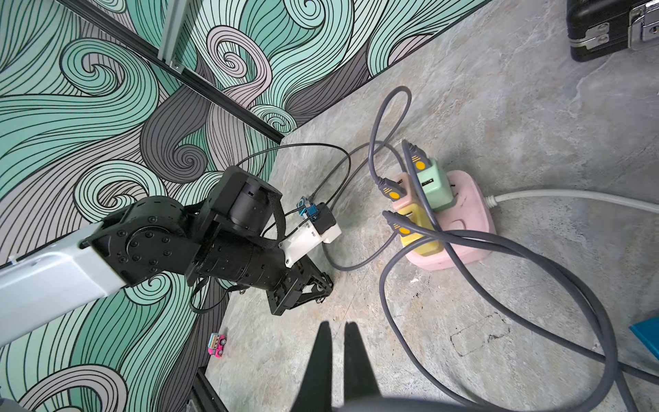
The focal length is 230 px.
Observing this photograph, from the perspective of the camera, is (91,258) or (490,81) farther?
(490,81)

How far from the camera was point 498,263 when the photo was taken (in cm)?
23.4

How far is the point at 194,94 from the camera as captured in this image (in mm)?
702

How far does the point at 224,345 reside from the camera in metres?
0.559

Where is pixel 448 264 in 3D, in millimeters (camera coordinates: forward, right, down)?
(253, 124, 62)

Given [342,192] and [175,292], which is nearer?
[342,192]

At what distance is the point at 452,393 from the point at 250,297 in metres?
0.472

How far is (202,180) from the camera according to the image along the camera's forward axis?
696 millimetres

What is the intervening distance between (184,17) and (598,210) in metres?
0.787

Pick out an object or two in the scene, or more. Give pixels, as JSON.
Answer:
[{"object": "white cord", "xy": [570, 194]}]

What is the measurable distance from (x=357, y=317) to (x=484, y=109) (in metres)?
0.318

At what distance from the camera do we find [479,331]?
0.224 m

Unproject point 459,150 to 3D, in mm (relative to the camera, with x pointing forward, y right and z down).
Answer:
(316, 169, -67)

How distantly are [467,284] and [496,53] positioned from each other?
0.309 m

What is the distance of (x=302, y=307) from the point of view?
1.353 feet

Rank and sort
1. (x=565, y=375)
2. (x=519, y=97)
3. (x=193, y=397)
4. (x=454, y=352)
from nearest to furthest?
(x=565, y=375), (x=454, y=352), (x=519, y=97), (x=193, y=397)

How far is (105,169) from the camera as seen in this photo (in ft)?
1.825

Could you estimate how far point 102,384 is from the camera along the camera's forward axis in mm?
512
